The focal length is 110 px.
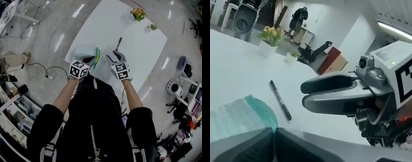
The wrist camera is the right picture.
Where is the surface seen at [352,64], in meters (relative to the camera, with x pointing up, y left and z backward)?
(0.607, -1.563, -4.347)

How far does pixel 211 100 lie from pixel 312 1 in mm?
5880

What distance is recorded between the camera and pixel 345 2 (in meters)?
3.602

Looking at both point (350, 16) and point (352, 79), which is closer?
point (352, 79)

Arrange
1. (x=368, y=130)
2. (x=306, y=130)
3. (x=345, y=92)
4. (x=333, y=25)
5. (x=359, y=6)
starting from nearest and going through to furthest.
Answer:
1. (x=345, y=92)
2. (x=368, y=130)
3. (x=306, y=130)
4. (x=359, y=6)
5. (x=333, y=25)

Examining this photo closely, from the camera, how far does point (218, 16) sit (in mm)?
2090

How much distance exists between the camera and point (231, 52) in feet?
1.138

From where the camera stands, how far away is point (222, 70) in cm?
24.6

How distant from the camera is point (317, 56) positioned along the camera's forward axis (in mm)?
3582

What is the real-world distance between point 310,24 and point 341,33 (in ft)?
5.444

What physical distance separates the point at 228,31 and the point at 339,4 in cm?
384.7

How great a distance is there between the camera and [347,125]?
46.0cm

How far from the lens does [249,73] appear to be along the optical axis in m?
0.318

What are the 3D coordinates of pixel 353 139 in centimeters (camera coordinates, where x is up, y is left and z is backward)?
(-20.9, -16.4, -40.2)

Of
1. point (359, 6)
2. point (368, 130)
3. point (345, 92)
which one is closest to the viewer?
point (345, 92)

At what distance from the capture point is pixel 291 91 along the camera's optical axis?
15.43 inches

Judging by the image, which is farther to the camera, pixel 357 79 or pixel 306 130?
pixel 306 130

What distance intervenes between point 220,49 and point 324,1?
5.112 meters

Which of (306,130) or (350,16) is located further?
(350,16)

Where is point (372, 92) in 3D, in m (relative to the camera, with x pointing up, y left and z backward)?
(-0.017, -0.090, -0.166)

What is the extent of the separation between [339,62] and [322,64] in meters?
0.548

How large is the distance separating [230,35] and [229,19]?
756 mm

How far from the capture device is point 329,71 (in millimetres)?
3781
